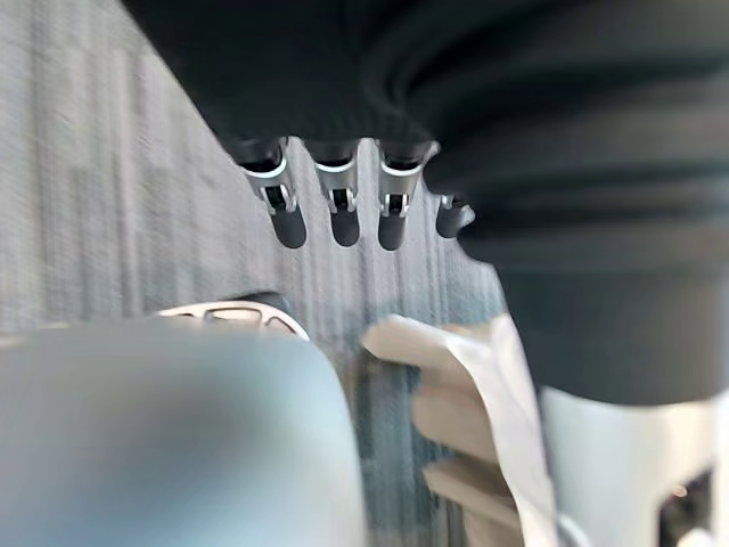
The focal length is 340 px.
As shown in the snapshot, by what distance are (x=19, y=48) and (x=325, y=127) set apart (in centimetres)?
77.4

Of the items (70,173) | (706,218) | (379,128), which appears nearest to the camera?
(706,218)

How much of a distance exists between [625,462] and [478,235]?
58mm

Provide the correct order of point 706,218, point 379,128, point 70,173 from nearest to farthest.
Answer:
point 706,218
point 379,128
point 70,173

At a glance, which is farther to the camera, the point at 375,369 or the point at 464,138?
the point at 375,369

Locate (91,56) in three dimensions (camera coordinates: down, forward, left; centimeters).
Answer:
(-37.8, 56.8, 46.9)

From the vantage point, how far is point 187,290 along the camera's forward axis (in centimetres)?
58.4

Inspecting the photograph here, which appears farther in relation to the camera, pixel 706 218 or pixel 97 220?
pixel 97 220

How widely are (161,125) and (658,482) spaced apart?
0.747 m

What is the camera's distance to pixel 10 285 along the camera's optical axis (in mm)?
510

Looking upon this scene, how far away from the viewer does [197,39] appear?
6.4 cm

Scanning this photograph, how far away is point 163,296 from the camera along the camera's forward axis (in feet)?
1.877

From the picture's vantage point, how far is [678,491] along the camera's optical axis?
74mm

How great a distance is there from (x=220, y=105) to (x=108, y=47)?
0.744m

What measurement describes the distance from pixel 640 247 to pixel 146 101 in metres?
0.757

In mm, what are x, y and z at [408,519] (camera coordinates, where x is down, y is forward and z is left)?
(471, 693, -69)

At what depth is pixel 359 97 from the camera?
7.2 centimetres

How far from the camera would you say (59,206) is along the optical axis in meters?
0.539

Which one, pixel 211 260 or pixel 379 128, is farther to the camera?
pixel 211 260

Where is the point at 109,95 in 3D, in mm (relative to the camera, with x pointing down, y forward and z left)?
(-313, 571, 438)

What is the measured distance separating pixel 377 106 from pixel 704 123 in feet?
0.178

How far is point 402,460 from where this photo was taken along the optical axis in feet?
2.298

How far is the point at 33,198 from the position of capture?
1.735 ft
